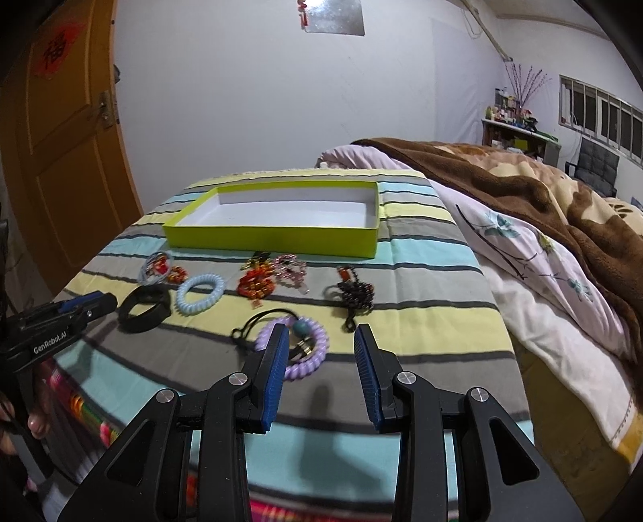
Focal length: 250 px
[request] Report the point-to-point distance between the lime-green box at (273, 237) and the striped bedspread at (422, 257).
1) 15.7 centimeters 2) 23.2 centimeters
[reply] 1
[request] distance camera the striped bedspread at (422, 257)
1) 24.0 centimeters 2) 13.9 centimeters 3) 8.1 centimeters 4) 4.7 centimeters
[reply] 1
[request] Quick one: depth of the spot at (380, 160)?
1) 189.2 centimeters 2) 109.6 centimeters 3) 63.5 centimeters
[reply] 3
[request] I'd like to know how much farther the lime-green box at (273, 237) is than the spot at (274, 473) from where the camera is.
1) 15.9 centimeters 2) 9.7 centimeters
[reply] 1
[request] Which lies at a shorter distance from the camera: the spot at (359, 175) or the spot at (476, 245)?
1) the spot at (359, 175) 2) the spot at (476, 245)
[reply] 2
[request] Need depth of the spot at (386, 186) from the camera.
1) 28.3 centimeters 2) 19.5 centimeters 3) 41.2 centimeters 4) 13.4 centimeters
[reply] 3
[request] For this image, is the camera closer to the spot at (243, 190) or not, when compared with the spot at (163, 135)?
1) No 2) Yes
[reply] 2
